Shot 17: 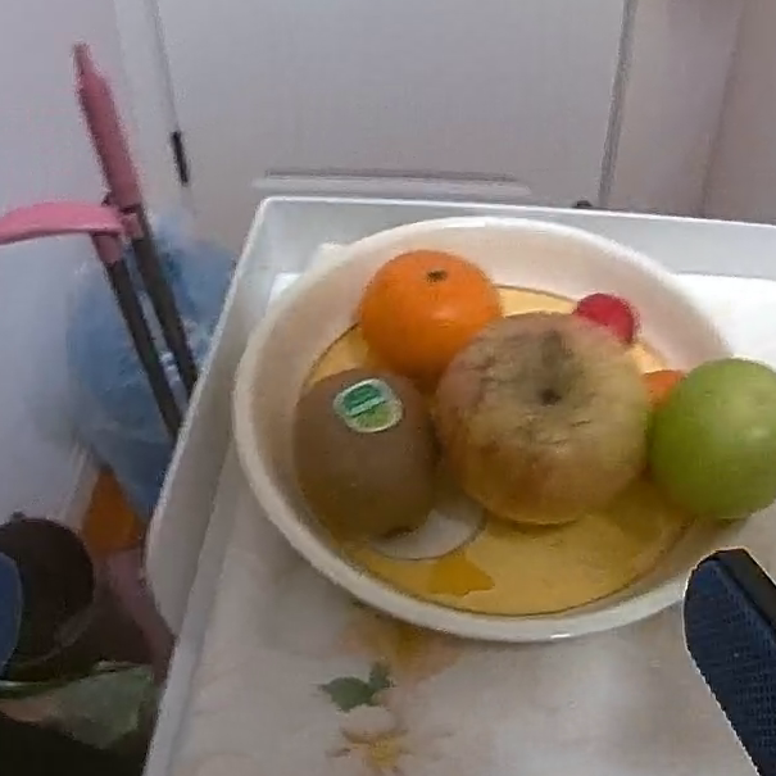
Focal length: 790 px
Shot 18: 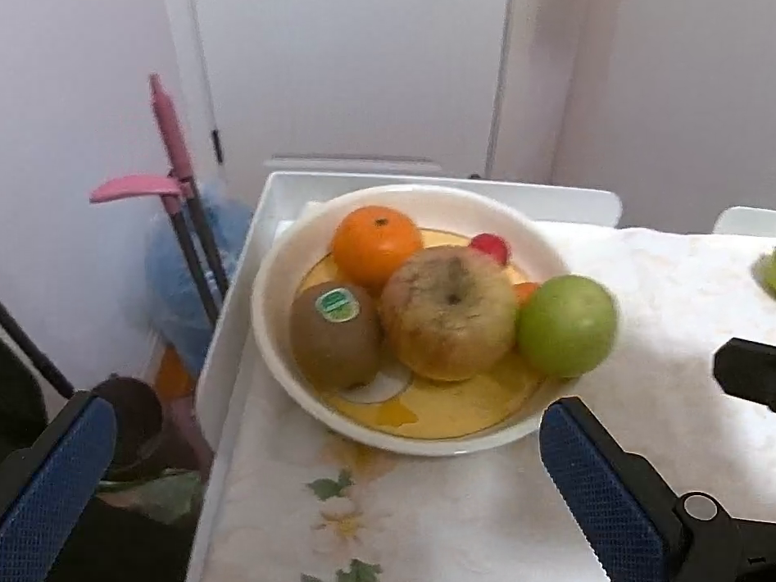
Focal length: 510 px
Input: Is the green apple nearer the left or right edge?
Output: Right.
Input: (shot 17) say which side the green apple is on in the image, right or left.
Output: Right.
